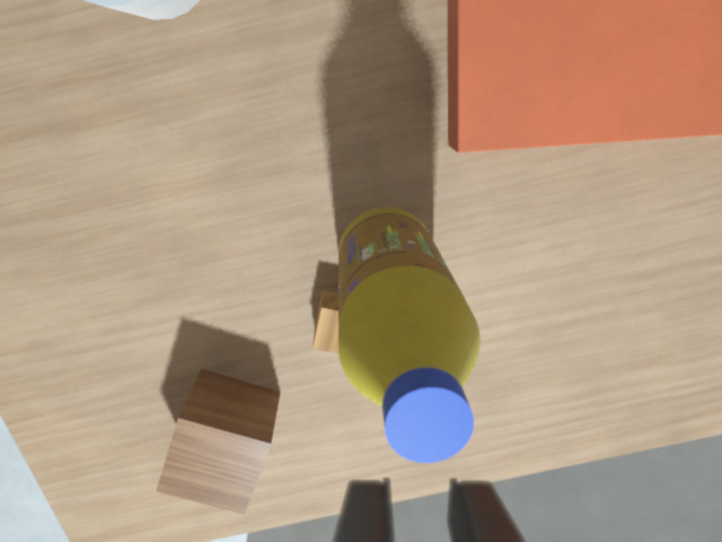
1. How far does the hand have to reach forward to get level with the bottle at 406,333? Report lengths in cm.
11.5cm.
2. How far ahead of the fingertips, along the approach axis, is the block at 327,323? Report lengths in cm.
23.9cm.
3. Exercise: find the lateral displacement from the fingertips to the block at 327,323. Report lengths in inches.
1.2in left.
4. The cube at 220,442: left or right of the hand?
Left.
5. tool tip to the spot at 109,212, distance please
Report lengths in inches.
12.1in.
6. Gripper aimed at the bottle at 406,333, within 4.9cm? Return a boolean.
True
